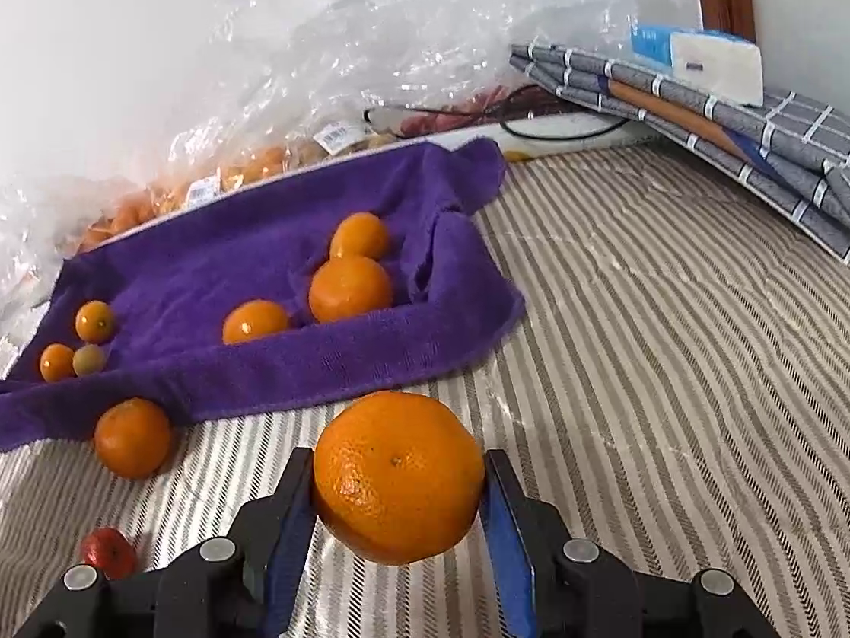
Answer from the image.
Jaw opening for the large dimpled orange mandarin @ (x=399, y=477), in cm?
Roughly 4.0 cm.
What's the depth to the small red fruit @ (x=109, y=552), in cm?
Roughly 15.7 cm.
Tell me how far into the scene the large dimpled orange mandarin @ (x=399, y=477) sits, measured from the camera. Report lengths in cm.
Roughly 10.0 cm.
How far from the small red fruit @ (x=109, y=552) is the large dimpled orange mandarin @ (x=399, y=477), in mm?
Roughly 148 mm.
